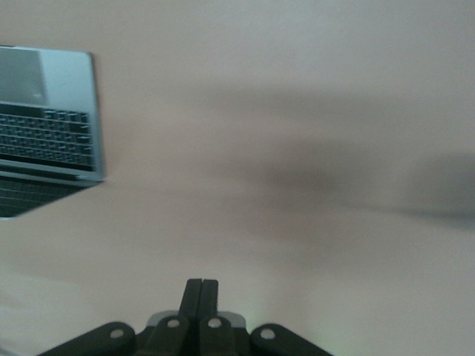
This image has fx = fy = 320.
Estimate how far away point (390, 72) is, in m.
0.420
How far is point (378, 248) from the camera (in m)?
0.526
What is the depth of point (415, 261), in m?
0.524
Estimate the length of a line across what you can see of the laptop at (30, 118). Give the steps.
Actual span ≈ 24.9 cm
Endpoints: (30, 47), (30, 209)
Span in the image = 209 - 47 = 162 px
